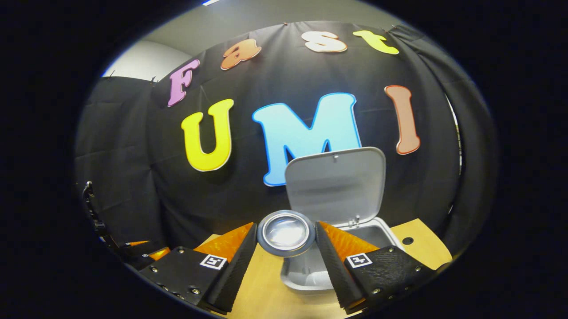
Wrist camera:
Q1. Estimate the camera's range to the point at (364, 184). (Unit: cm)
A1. 23.4

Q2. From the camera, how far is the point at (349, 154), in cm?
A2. 22.3

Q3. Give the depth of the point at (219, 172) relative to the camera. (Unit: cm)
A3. 52.7

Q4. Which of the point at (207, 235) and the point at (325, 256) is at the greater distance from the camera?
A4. point at (207, 235)

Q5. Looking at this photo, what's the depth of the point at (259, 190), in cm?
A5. 50.2

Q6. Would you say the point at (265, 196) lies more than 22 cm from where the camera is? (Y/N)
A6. Y

